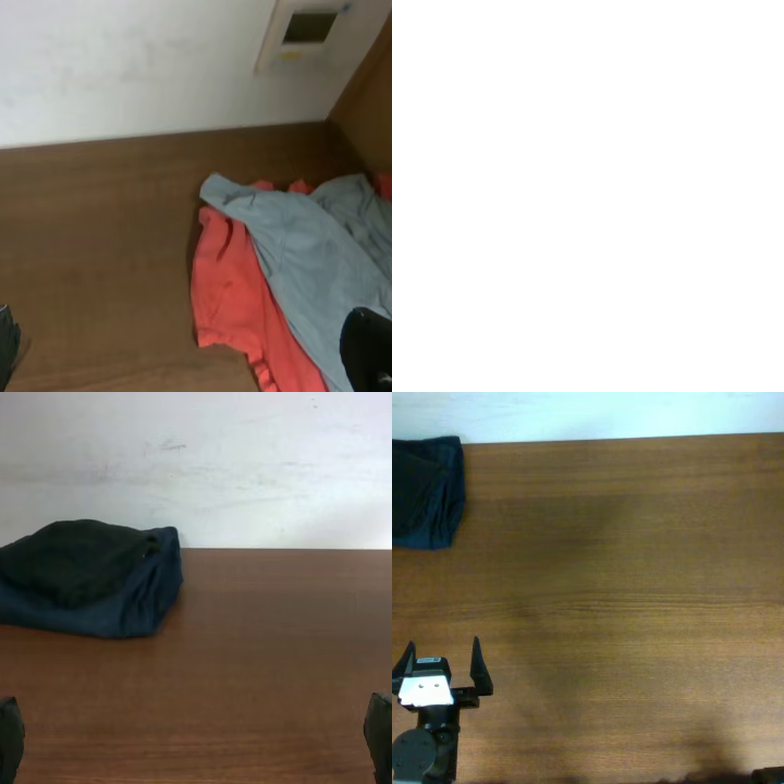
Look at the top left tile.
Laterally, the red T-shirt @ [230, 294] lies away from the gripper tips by 2.8 inches to the right.
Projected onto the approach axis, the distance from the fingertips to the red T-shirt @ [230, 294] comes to 12.4 inches.
